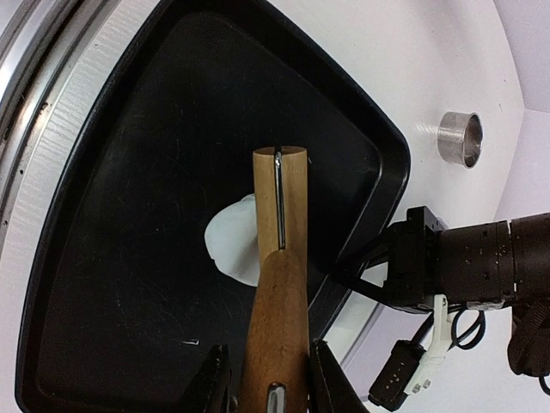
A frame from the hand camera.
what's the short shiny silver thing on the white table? It's a round metal ring, like a dough cutter.
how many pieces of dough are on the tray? One
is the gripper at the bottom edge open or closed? Closed around a wooden handle
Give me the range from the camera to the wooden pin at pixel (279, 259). 13.9 centimeters
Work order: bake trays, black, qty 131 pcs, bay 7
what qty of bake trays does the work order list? 131 pcs
